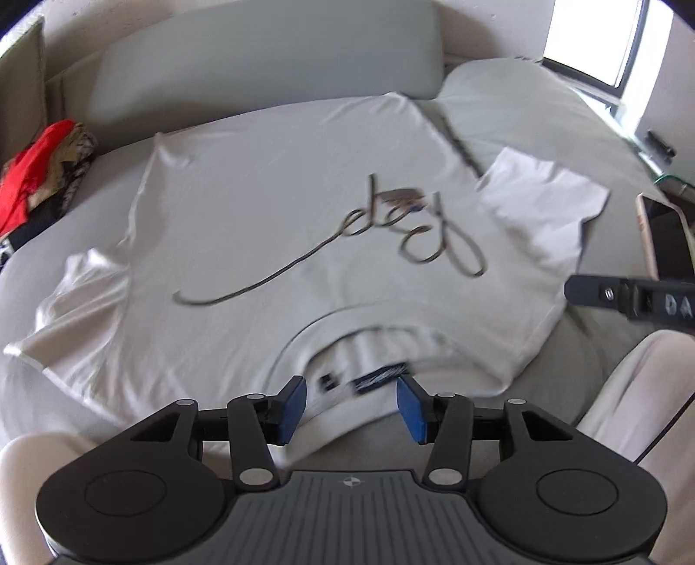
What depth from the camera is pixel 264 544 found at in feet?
0.131

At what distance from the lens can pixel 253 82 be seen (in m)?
0.488

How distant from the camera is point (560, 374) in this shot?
20.5 centimetres

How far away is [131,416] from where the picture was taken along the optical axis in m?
0.170

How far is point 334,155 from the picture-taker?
0.375m

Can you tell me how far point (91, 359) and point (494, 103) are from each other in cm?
62.1

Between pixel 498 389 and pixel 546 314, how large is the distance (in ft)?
0.281

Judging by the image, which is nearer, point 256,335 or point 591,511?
point 591,511

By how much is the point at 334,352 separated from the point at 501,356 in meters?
0.110

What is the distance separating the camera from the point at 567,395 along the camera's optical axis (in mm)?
196

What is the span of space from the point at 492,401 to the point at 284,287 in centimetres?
16.9

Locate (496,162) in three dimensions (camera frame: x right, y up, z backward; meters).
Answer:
(0.182, 0.181, -0.358)

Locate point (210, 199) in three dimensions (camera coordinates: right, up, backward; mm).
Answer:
(-163, 117, -323)

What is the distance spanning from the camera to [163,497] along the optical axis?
0.046 metres

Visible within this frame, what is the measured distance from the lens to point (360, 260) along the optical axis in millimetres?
258

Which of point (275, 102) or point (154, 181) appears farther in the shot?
point (275, 102)

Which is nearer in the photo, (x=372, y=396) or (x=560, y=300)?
(x=372, y=396)
